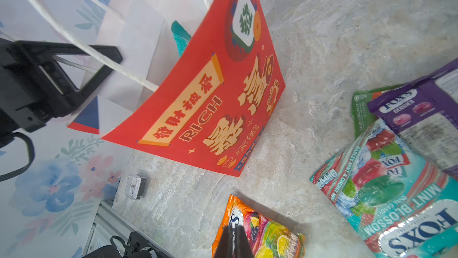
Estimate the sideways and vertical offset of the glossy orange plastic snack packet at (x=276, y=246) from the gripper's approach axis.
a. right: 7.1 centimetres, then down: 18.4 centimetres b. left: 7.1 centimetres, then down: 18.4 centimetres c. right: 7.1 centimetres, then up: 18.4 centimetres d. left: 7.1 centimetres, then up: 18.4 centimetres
a
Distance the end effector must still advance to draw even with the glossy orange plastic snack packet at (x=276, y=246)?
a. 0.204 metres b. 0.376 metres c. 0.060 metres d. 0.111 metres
d
